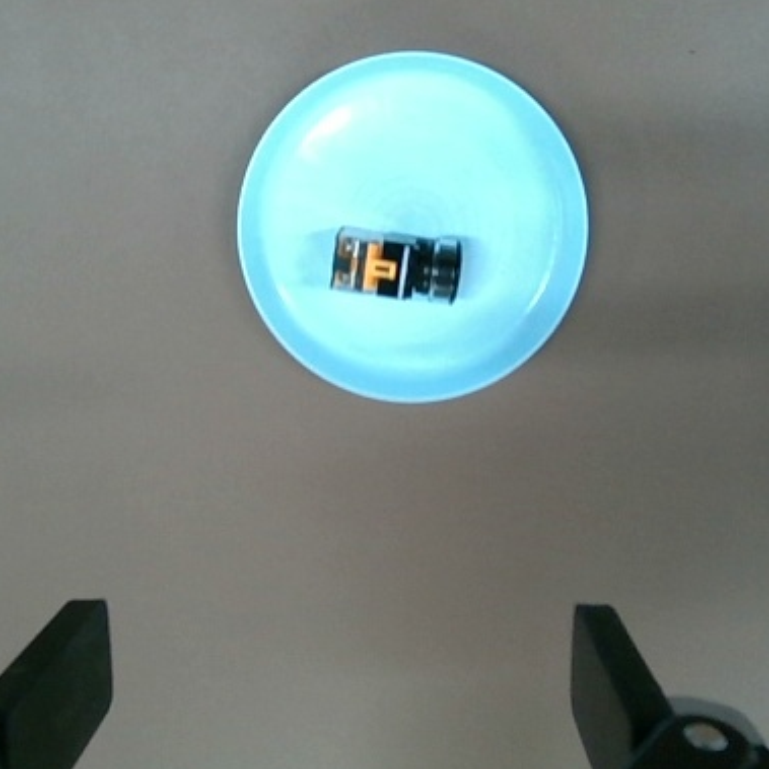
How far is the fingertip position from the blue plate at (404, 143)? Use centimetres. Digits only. 30.6
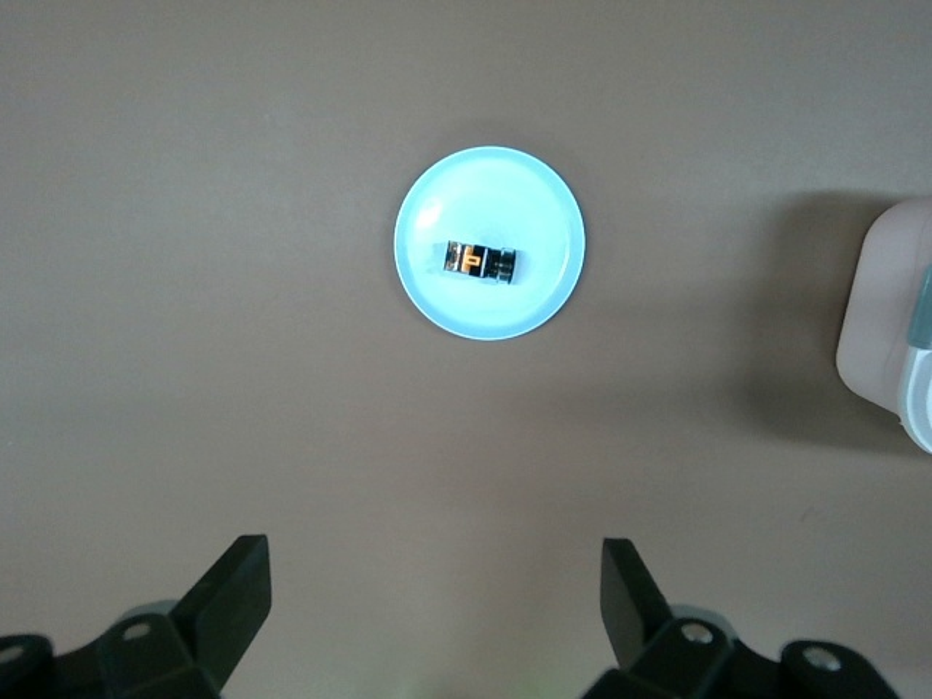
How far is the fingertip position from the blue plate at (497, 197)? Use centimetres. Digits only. 44.7
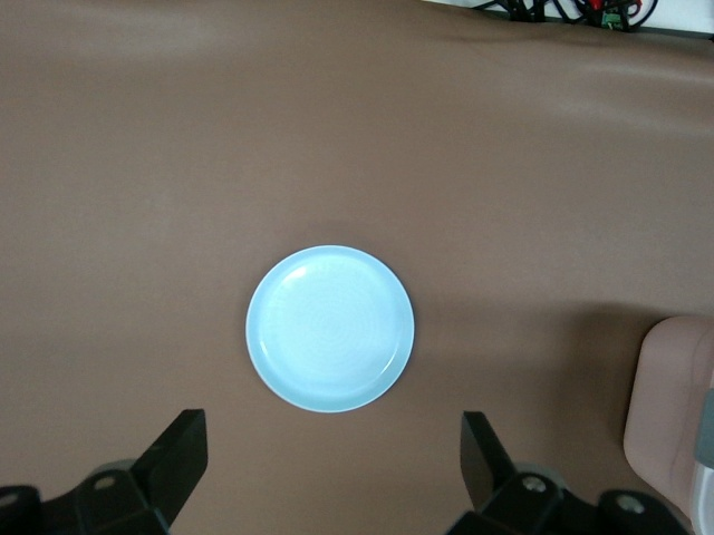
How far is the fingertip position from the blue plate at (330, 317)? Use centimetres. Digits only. 33.0
